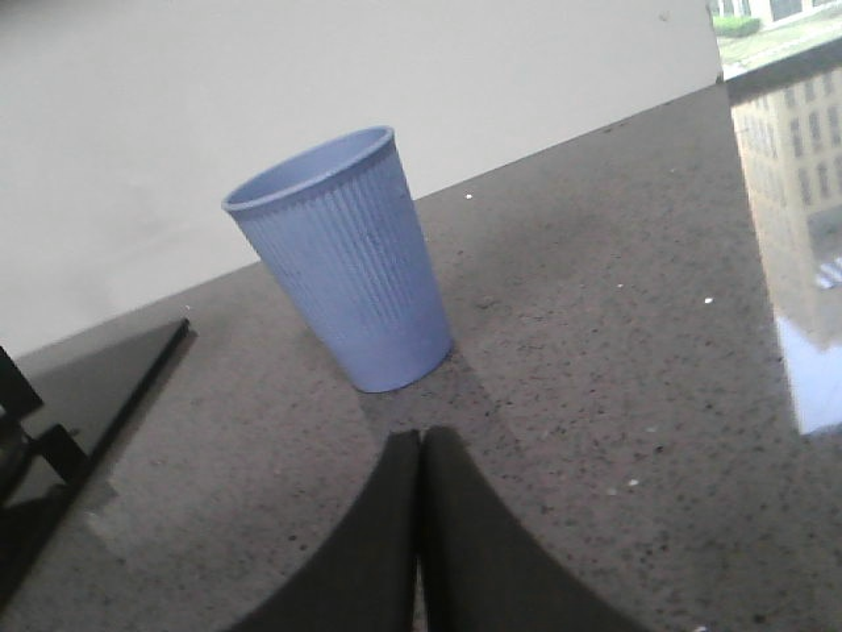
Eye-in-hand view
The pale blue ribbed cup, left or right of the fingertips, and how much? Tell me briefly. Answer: About 1.3 inches left, I think.
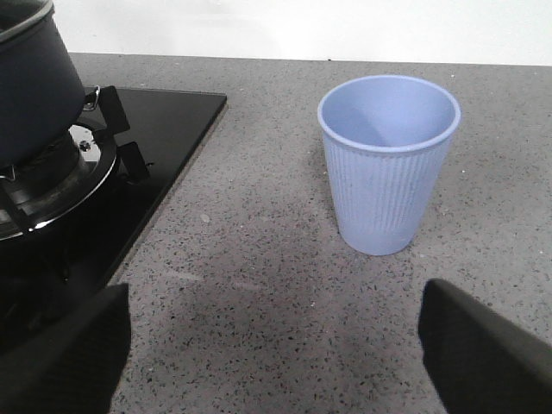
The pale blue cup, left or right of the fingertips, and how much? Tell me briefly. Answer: About 2.4 inches right, I think.
